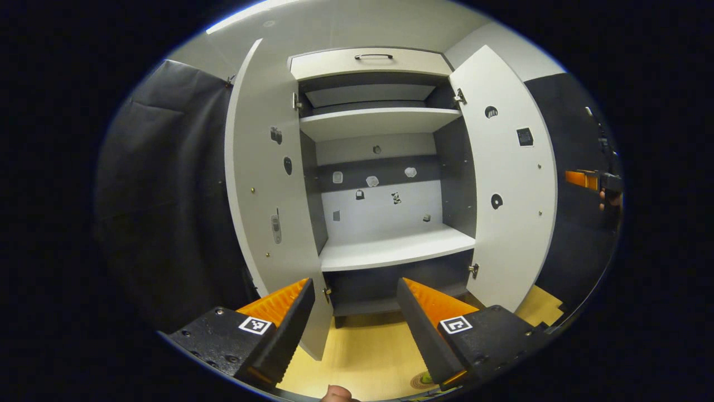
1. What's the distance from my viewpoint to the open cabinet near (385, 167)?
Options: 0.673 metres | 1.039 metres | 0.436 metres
0.673 metres
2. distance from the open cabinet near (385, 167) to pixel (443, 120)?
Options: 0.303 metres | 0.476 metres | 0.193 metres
0.303 metres
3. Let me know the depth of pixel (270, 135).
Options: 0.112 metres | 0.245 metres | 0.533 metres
0.245 metres
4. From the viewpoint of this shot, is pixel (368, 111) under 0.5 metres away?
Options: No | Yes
Yes
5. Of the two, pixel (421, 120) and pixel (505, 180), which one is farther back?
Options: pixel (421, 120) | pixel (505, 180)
pixel (421, 120)
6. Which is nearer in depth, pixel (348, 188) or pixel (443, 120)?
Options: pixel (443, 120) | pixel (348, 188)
pixel (443, 120)
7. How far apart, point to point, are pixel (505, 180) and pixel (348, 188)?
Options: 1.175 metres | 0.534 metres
0.534 metres
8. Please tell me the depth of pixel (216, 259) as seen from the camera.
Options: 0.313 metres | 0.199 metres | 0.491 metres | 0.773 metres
0.491 metres
